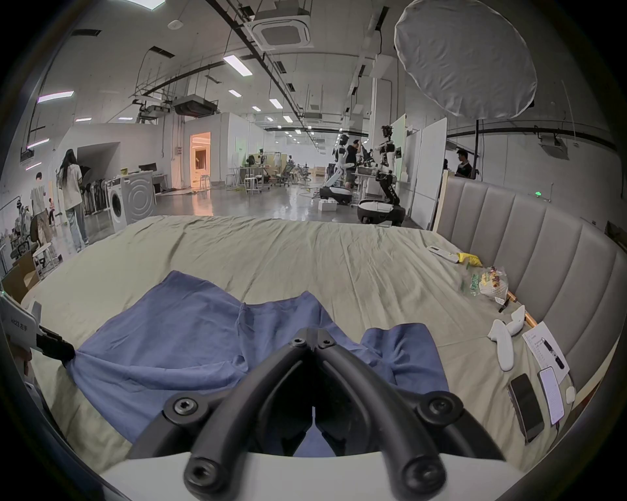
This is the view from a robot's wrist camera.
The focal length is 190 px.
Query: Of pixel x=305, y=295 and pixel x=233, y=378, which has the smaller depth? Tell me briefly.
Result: Going with pixel x=233, y=378.
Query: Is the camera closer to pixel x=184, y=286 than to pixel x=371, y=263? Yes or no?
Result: Yes.
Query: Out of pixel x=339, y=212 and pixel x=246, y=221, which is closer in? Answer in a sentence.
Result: Pretty sure it's pixel x=246, y=221.
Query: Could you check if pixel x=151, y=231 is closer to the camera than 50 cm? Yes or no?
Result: No.
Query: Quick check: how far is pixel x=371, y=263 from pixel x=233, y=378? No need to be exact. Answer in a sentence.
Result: That's roughly 50 cm.
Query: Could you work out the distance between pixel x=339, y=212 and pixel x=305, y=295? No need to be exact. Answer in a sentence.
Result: It's about 310 cm.
